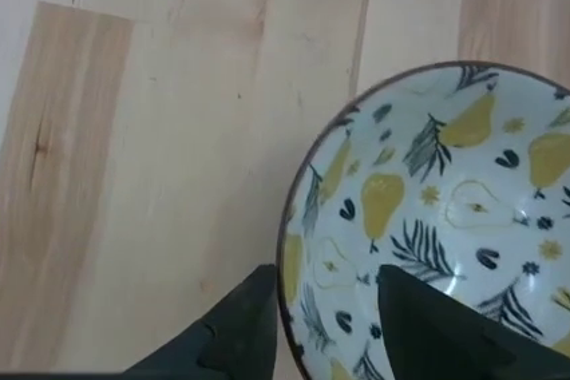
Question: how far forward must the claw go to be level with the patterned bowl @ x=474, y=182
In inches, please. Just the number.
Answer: 1.6

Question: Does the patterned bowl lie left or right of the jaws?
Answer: right

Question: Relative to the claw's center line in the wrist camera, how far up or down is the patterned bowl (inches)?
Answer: up 0.5

